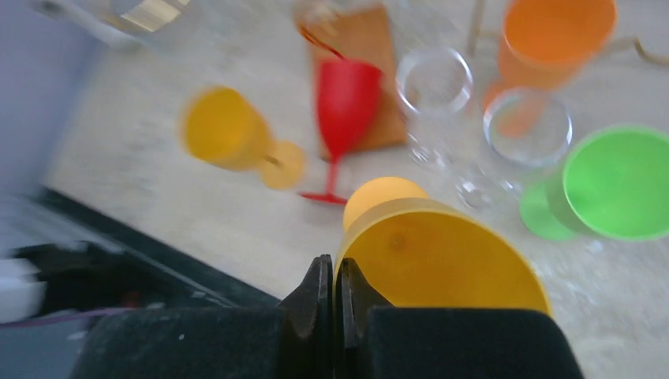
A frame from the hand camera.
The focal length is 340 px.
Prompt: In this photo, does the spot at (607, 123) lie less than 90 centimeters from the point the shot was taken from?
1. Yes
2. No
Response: 1

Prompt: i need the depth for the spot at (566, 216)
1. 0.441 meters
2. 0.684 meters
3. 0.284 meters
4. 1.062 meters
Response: 3

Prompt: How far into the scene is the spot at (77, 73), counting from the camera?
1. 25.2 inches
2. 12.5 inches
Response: 1

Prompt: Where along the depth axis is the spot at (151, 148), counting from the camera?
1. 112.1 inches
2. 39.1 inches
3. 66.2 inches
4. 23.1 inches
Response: 4

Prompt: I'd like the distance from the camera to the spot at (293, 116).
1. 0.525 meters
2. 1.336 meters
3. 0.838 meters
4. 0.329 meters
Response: 1

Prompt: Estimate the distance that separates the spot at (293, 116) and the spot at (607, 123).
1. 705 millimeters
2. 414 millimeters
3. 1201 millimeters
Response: 2

